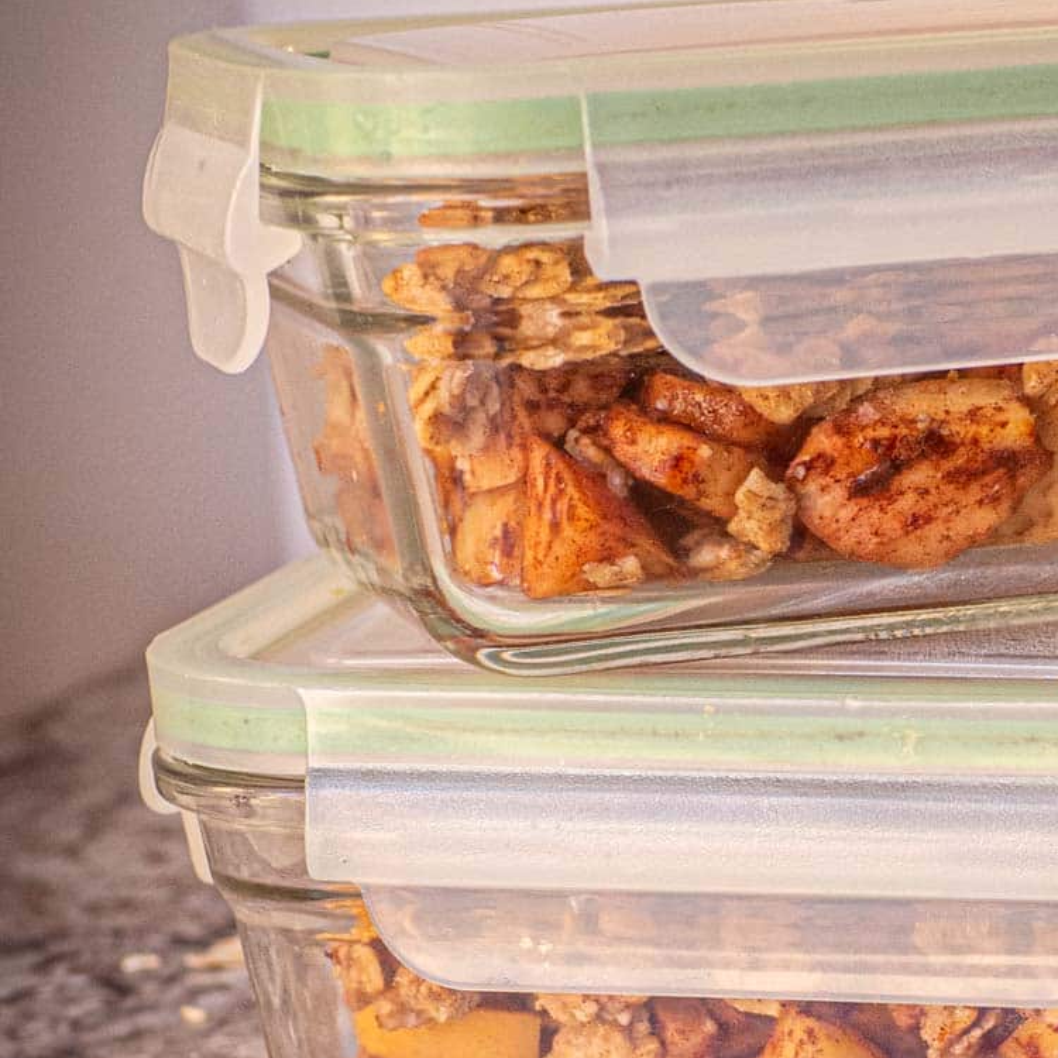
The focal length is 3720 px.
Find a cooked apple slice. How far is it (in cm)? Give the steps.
Position in the image: (917, 470)
Edges: (800, 511), (1034, 432)
Size in the image = sqrt((1034 - 800)**2 + (511 - 432)**2) = 247 px
Actual size ~ 2.9 cm
Distance from the camera = focal length * actual size / size in the image = 3720 * 2.9 / 247 = 43.7 cm
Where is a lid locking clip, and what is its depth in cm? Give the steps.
Position in the image: (217, 229)
Edges: (209, 105), (237, 373)
Size in the image = sqrt((237 - 209)**2 + (373 - 105)**2) = 269 px
Actual size ~ 3.2 cm
Distance from the camera = focal length * actual size / size in the image = 3720 * 3.2 / 269 = 44.3 cm
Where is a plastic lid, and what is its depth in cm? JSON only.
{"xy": [940, 154], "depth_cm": 42.6}
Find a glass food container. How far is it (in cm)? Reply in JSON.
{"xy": [869, 289], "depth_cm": 42.8}
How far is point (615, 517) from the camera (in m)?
0.433
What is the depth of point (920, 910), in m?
0.440
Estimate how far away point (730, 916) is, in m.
0.444
